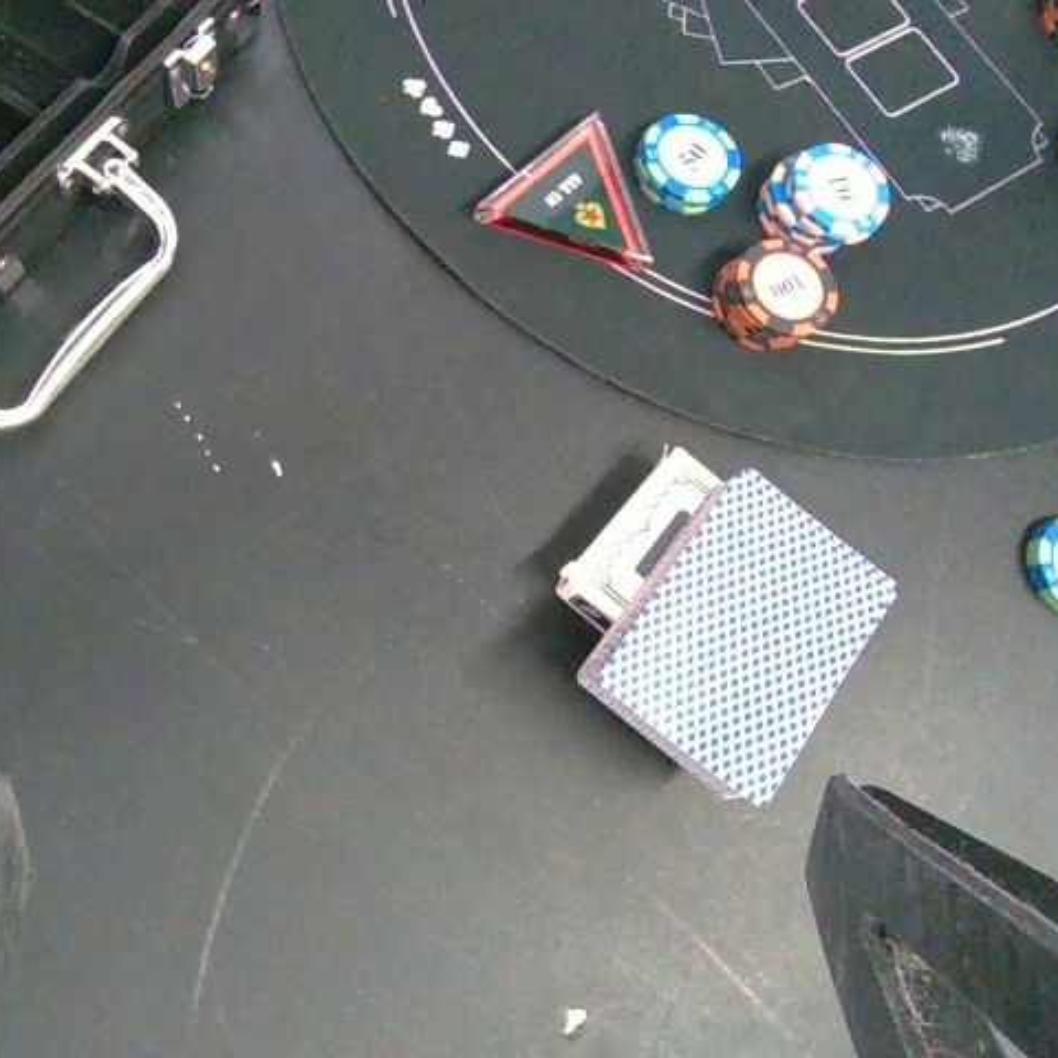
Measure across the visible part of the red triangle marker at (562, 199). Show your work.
Physical size ≈ 5.0 cm
Edge pixels: (533, 161), (610, 261)
Apparent size = √((610 - 533)² + (261 - 161)²) = 126 px
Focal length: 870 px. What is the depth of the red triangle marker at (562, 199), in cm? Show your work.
Depth = focal length · physical size / apparent size = 870 · 5.0 / 126 = 34.5 cm
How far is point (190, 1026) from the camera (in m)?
0.25
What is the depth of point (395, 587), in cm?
29.4
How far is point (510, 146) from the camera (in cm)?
34.5
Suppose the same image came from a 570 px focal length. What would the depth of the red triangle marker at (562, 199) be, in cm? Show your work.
Depth = focal length · physical size / apparent size = 570 · 5.0 / 126 = 22.6 cm
